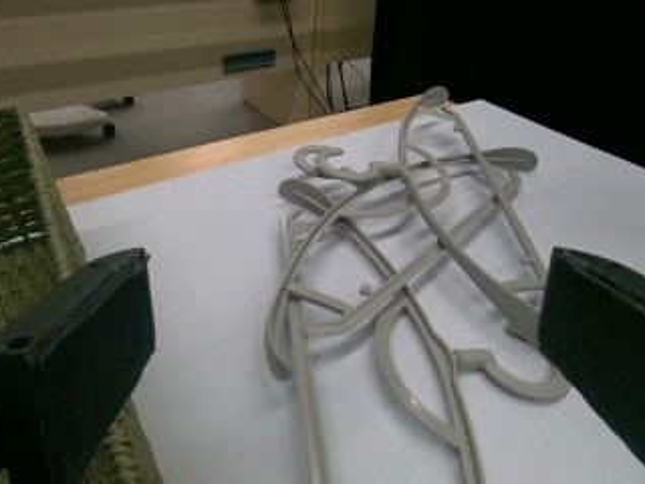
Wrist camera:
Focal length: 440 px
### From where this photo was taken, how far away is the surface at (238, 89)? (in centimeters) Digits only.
228.3

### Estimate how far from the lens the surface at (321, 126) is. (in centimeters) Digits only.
62.4

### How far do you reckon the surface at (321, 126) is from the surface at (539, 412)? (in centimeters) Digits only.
46.1

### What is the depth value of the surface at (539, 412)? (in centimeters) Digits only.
27.7

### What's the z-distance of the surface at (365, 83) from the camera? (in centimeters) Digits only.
202.5

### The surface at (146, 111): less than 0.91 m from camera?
no

